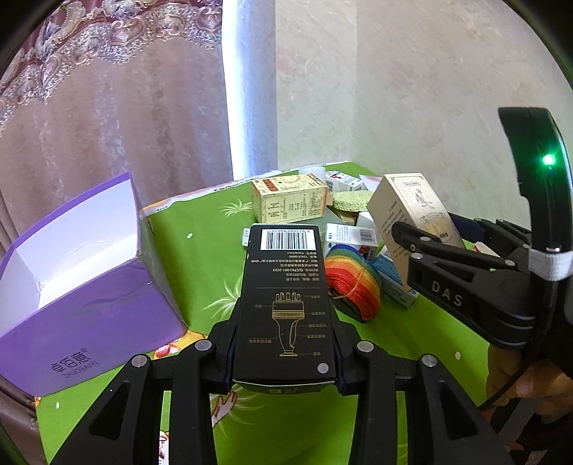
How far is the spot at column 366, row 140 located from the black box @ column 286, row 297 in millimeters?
494

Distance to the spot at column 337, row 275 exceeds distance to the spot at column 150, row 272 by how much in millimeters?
68

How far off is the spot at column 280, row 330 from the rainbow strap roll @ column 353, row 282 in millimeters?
138

